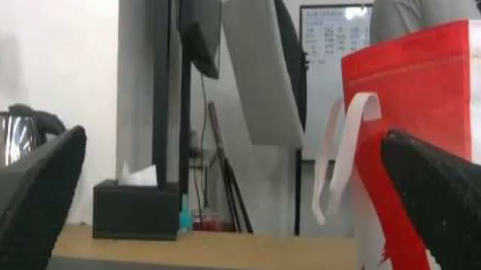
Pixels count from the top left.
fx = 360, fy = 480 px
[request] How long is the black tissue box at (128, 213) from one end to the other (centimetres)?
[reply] 20.0
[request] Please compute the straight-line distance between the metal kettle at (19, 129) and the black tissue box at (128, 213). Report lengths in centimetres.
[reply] 30.5
